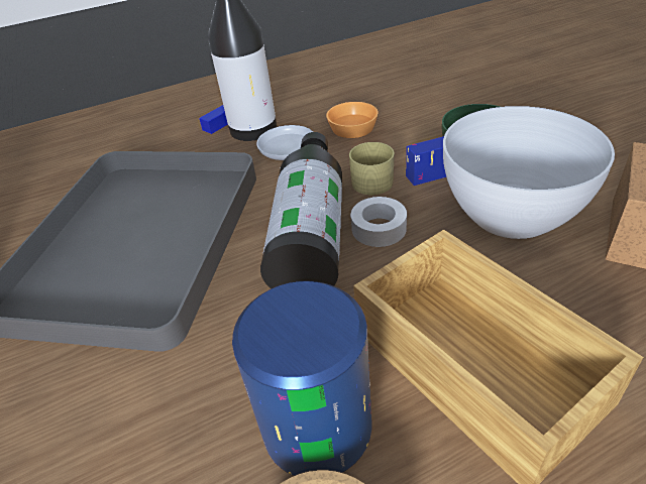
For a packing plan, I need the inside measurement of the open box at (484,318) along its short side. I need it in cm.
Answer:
8.0
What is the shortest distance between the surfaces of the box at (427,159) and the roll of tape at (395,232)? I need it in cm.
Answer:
5.2
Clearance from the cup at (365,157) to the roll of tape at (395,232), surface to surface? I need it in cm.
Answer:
2.9
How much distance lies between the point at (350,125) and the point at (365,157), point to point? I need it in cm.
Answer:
10.2
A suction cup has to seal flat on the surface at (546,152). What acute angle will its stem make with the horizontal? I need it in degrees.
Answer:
23
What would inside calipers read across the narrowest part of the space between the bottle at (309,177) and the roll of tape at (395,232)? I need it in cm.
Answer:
1.1
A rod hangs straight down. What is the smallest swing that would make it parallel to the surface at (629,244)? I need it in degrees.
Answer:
0
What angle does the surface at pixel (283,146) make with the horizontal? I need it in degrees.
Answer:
0
